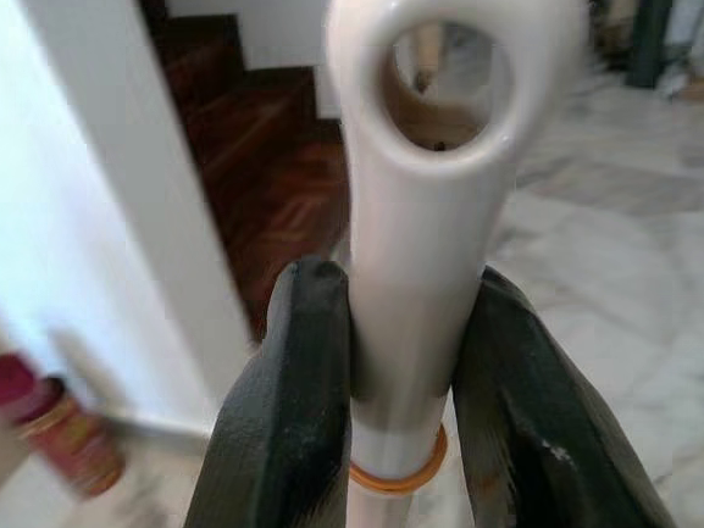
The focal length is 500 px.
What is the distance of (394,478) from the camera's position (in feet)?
0.346

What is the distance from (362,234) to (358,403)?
0.126ft

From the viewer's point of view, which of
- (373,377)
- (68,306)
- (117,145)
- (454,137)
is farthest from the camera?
(68,306)

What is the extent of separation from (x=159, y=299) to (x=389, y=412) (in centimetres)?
69.7

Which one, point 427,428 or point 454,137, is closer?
point 454,137

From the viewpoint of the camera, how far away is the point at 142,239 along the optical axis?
0.659 meters

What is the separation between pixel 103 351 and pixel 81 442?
0.153 metres

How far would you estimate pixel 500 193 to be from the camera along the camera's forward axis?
0.205 ft

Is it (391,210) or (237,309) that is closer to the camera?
(391,210)

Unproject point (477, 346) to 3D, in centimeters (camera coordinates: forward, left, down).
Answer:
(7.5, -1.9, 1.3)

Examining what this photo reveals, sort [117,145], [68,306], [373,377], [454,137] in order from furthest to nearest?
[68,306] > [117,145] > [373,377] > [454,137]

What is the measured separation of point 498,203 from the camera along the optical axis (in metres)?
0.064

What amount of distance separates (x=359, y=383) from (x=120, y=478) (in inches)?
39.72

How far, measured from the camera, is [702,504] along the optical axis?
0.795m

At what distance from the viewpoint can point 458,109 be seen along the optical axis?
0.063 meters

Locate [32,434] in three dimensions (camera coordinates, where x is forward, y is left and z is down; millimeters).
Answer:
(799, 506, 271)

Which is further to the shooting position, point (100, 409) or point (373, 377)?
point (100, 409)

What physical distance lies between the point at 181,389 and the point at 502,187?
87.1 cm

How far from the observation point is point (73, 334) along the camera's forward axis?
84.6cm

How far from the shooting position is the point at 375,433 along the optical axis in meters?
0.096

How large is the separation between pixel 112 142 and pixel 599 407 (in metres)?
0.640

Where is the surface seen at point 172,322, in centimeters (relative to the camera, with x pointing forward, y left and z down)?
(74.9, 26.7, 8.8)

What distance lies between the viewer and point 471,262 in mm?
68
